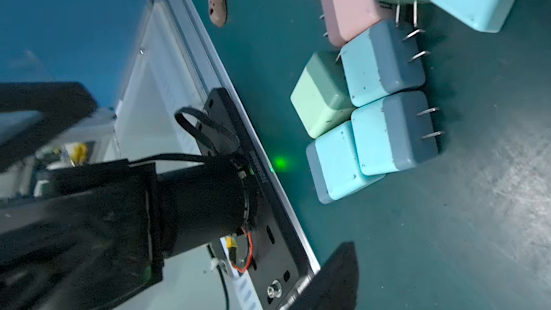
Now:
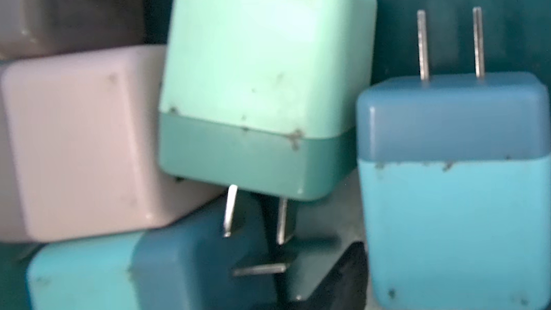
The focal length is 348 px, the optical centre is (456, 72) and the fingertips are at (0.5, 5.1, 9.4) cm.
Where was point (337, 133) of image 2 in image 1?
out of view
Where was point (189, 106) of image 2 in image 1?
out of view
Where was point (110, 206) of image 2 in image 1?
[361, 15]
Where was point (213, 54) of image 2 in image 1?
out of view
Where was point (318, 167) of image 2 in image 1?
out of view
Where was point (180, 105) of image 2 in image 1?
out of view
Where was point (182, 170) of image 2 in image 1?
out of view
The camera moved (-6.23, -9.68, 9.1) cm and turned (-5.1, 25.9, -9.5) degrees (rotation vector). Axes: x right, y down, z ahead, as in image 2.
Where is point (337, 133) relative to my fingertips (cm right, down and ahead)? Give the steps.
In image 1: out of view, so can't triangulate
Estimated depth ≈ 7.9 cm
Right of the camera = (x - centre x) · depth / focal length = (337 - 456) · 7.9 / 348 = -2.7 cm
Down from the camera = (y - centre y) · depth / focal length = (133 - 72) · 7.9 / 348 = 1.4 cm
From the fingertips = (right, down, depth) - fingertips = (-2.7, 1.4, 7.9) - (0.5, 5.1, 9.4) = (-3.2, -3.7, -1.5) cm
Would closing now pinch that exact spot? no
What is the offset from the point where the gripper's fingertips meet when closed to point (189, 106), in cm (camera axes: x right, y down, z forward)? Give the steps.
In image 1: out of view, so can't triangulate
Estimated depth ≈ 7.7 cm
Right of the camera = (x - centre x) · depth / focal length = (189 - 456) · 7.7 / 348 = -5.9 cm
Down from the camera = (y - centre y) · depth / focal length = (106 - 72) · 7.7 / 348 = 0.8 cm
From the fingertips = (right, down, depth) - fingertips = (-5.9, 0.8, 7.7) - (0.5, 5.1, 9.4) = (-6.4, -4.3, -1.7) cm
Would closing now pinch that exact spot? no
